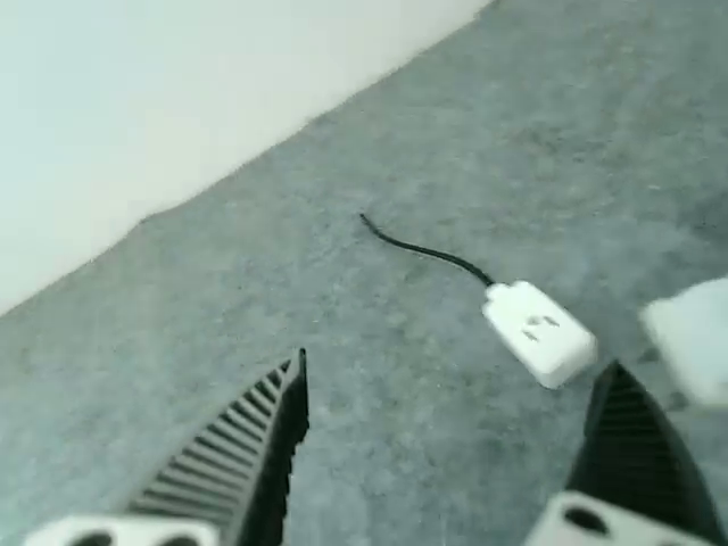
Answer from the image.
Comparing how far pixel 366,402 and pixel 197,321 are from the camera, the farther is pixel 197,321.
Comparing how far pixel 320,425 and pixel 31,364 are from the camera, the farther is pixel 31,364.
Comparing how far pixel 524,377 and pixel 237,182 are from the camera, the farther is pixel 237,182.
The camera sees pixel 428,451 at a depth of 25.2 cm.
Going straight from pixel 320,425 to pixel 197,321 covers 14.2 cm.
